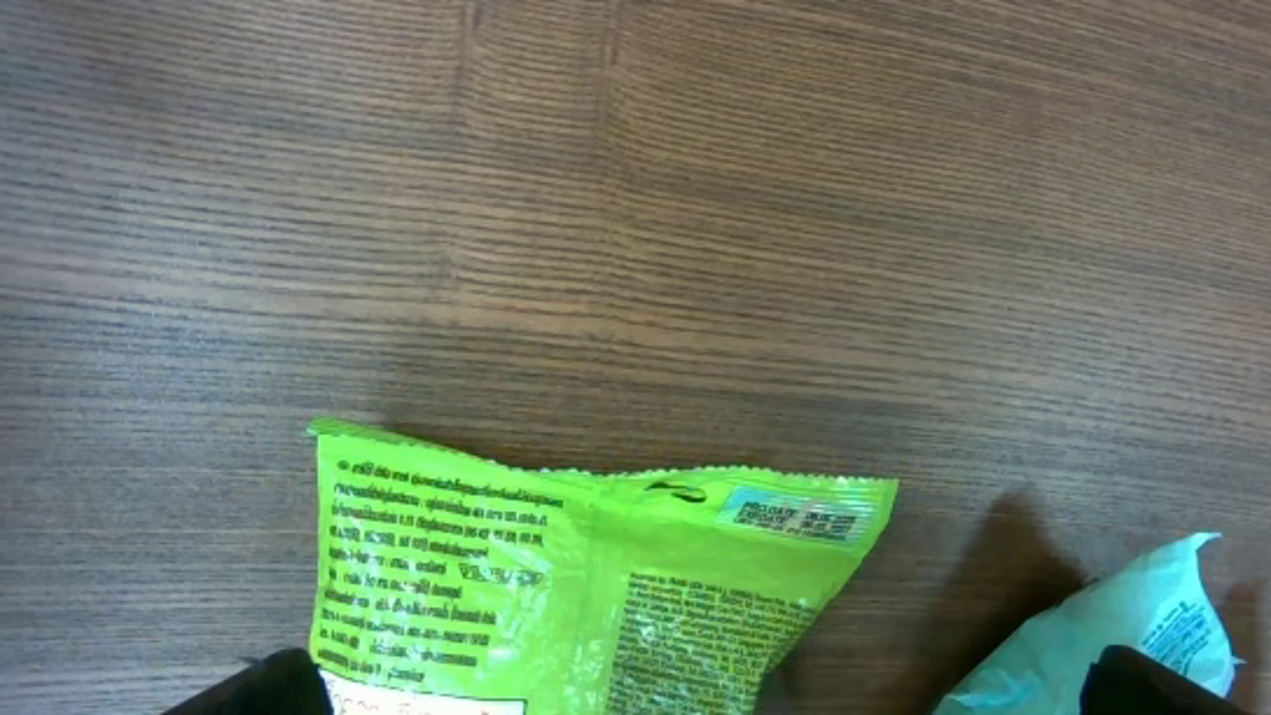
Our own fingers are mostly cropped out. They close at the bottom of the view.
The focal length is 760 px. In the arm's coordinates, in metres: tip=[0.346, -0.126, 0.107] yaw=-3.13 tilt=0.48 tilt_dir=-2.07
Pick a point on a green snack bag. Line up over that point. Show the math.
Green snack bag: at (559, 611)
Spot straight below the gripper: (612, 546)
Error right in the picture ≈ -0.012 m
Error up in the picture ≈ -0.015 m
Picture right, in the arm's axes = (cos(yaw), sin(yaw)) = (cos(-3.13), sin(-3.13)) = (-1.000, -0.012)
Picture up, in the arm's axes = (-sin(yaw), cos(yaw)) = (0.012, -1.000)
Move = error right · picture right + error up · picture up = -0.012 · (-1.000, -0.012) + (-0.015) · (0.012, -1.000) = (0.012, 0.015) m
Goal = tip + move = (0.346, -0.126) + (0.012, 0.015) = (0.358, -0.111) m
Length of the move = √(0.012² + 0.015²) = 0.019 m
Lined up to begin with (within 0.02 m)? 0.019 < 0.02, so yes
